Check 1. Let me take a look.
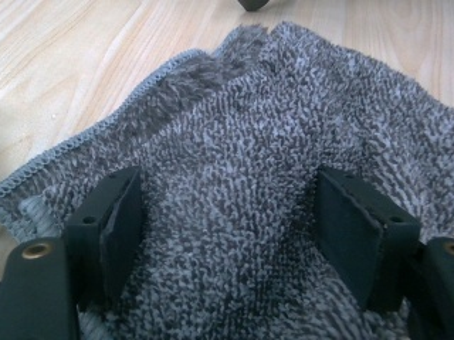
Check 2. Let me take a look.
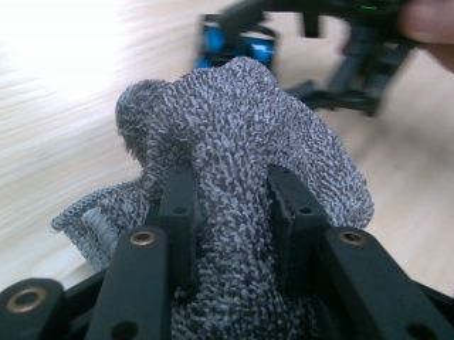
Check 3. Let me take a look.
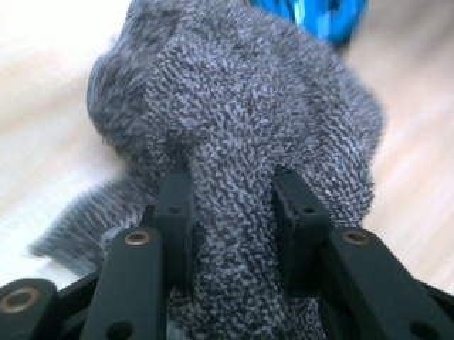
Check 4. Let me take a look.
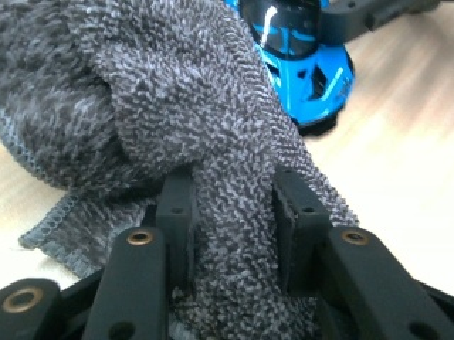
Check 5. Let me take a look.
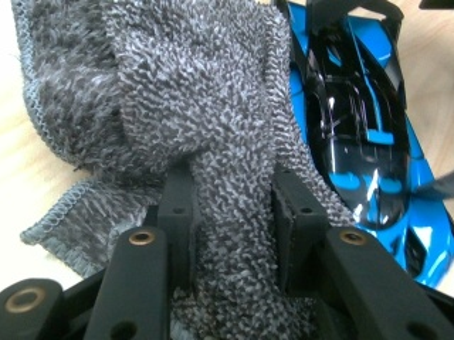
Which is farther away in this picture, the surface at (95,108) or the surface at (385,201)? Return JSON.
{"result": "surface at (385,201)"}
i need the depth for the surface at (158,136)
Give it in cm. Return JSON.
{"result_cm": 8.1}
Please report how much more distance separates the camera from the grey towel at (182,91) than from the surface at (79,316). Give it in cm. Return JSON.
{"result_cm": 2.1}
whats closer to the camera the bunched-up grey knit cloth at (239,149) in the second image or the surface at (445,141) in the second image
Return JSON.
{"result": "bunched-up grey knit cloth at (239,149) in the second image"}
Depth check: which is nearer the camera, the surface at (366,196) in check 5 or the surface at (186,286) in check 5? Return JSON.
{"result": "surface at (186,286) in check 5"}
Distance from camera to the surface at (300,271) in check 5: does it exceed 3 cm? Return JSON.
{"result": true}
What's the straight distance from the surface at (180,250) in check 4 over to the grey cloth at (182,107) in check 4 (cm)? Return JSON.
{"result_cm": 3.7}
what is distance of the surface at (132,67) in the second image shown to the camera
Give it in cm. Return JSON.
{"result_cm": 24.3}
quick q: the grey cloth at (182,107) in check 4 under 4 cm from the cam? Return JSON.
{"result": false}
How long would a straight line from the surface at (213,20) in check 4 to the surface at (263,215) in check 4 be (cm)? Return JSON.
{"result_cm": 6.0}
